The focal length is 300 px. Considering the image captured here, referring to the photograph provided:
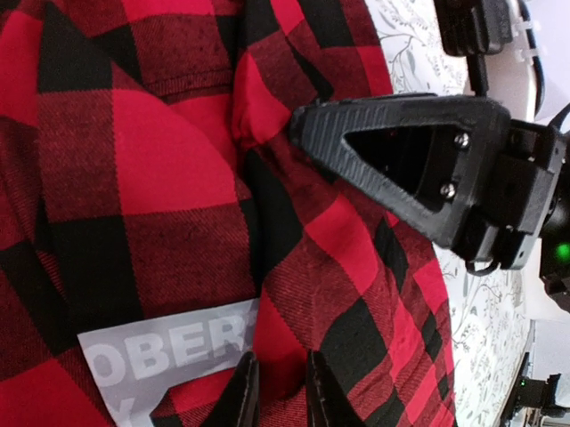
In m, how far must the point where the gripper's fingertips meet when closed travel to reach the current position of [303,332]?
0.013

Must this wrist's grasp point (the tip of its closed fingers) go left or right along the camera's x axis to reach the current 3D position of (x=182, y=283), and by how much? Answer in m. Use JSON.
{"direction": "left", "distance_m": 0.032}

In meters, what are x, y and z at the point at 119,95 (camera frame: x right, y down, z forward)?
(-0.045, -0.032, 0.072)

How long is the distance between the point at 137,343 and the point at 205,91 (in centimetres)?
9.6

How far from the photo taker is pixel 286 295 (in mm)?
94

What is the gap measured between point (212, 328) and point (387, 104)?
0.332 ft

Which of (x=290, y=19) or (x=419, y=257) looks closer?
(x=290, y=19)

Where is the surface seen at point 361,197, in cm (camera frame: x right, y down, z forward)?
(4.0, -0.6, 14.9)

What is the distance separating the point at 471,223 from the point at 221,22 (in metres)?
0.136

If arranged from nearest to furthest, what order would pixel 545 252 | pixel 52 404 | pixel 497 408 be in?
pixel 52 404 → pixel 545 252 → pixel 497 408

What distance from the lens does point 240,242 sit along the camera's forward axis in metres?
0.098

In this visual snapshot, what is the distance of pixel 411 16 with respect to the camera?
0.275 meters

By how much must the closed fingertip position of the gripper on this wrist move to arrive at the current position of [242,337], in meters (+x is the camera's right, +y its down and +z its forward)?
(-0.014, -0.006, 0.008)

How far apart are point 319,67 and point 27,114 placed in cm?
13.3

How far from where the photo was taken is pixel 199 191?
0.294 ft

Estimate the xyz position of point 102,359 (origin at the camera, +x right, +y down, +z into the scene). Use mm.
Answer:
(-56, 47, 76)

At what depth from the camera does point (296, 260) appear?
0.097 m

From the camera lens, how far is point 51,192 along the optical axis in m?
0.066

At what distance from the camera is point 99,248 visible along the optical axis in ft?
0.251

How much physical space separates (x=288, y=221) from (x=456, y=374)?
0.278 metres

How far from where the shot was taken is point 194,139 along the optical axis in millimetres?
87

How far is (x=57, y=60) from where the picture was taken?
0.061 m

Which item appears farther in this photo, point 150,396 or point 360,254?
point 360,254

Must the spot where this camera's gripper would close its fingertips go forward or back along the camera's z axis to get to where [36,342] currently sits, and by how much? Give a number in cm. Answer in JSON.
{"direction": "back", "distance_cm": 2.7}

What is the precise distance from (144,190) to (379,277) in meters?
0.098

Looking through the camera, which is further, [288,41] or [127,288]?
[288,41]

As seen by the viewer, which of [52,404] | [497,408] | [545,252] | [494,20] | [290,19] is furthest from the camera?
[497,408]
